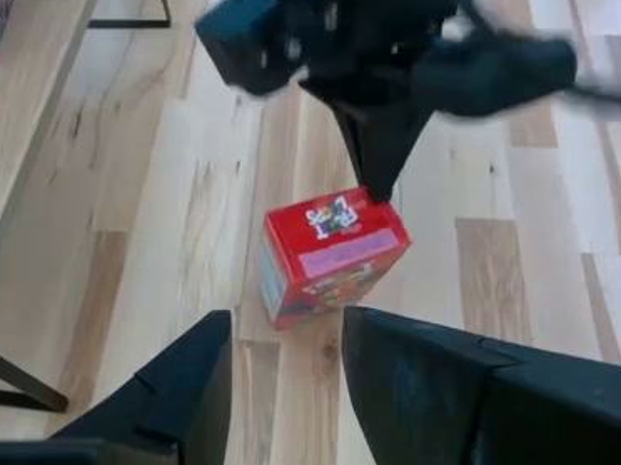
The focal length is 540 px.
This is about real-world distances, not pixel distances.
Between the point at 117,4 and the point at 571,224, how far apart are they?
0.504m

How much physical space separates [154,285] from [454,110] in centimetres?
28.1

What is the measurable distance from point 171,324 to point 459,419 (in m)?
0.356

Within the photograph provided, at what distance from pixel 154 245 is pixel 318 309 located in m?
0.148

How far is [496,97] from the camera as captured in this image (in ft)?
0.661

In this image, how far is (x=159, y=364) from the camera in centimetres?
7.6

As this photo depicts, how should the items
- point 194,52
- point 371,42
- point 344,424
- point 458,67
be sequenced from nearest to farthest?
point 458,67 < point 371,42 < point 344,424 < point 194,52

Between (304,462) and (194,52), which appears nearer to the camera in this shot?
(304,462)

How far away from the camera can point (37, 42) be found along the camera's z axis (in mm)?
336

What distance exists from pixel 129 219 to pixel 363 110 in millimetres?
256

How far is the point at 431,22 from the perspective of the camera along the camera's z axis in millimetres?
241

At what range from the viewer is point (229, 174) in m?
0.468

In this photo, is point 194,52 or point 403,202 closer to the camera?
point 403,202

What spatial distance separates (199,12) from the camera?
57.5cm

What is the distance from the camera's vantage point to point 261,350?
0.390 m

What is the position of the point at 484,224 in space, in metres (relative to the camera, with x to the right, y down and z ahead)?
(0.136, -0.006, 0.452)

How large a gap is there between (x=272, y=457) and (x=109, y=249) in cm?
20.8

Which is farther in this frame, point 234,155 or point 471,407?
point 234,155

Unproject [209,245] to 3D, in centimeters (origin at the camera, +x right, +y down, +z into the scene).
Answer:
(-8.2, 1.1, 43.2)

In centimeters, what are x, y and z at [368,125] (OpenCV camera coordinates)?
(2.8, -5.3, 27.8)

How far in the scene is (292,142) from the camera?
1.602 feet

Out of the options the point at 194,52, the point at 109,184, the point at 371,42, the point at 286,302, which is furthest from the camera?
the point at 194,52

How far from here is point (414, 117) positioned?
275mm
